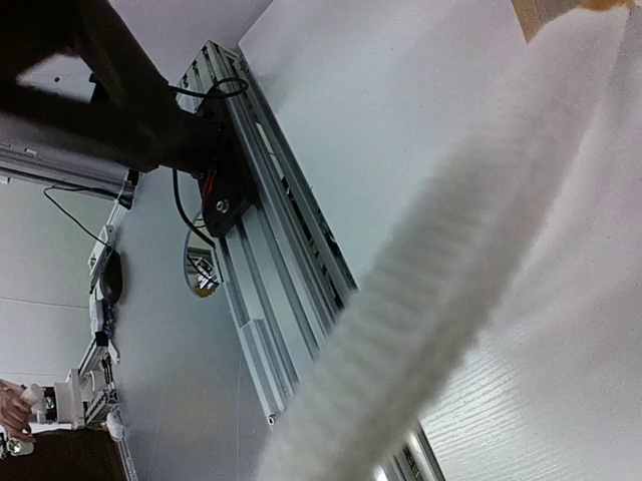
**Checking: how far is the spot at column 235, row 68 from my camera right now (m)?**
The spot at column 235, row 68 lies at roughly 0.405 m from the camera.

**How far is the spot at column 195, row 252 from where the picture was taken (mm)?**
The distance between the lens and the spot at column 195, row 252 is 369 mm.

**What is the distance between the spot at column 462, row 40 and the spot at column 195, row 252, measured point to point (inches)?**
distance from the spot at column 462, row 40 to the spot at column 195, row 252 is roughly 13.0 in

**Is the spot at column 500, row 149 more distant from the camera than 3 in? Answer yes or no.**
Yes.

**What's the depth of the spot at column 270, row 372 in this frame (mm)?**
The spot at column 270, row 372 has a depth from the camera of 257 mm.

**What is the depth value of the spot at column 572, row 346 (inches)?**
In camera coordinates, the spot at column 572, row 346 has a depth of 5.4 in.

